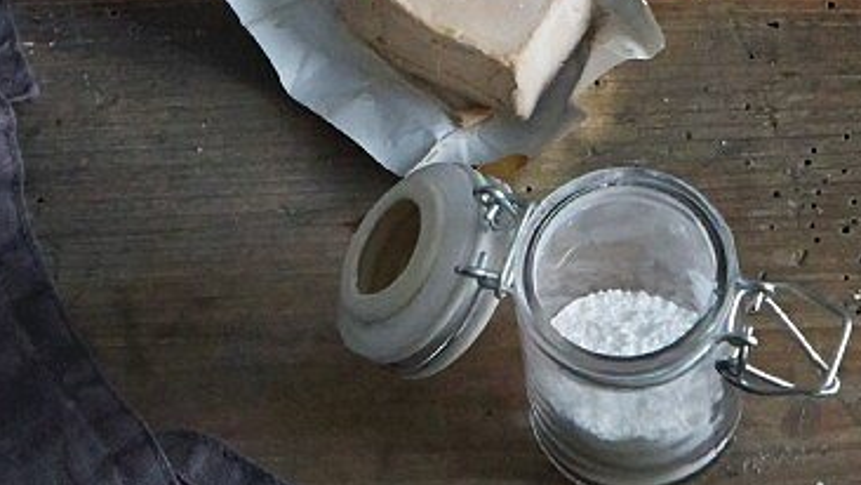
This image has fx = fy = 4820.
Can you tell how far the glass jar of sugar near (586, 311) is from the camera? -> ~113.9 centimetres
